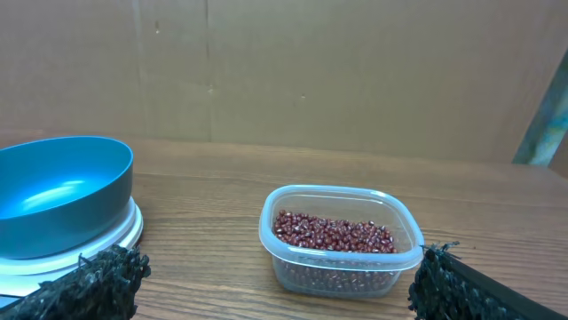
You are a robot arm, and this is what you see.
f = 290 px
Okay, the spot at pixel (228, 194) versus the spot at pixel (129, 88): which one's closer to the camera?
the spot at pixel (228, 194)
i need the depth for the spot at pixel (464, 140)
60.3 centimeters
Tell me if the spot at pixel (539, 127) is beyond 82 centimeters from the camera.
nope
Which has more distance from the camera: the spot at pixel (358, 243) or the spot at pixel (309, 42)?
the spot at pixel (309, 42)
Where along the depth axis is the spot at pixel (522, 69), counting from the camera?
53.8 centimeters
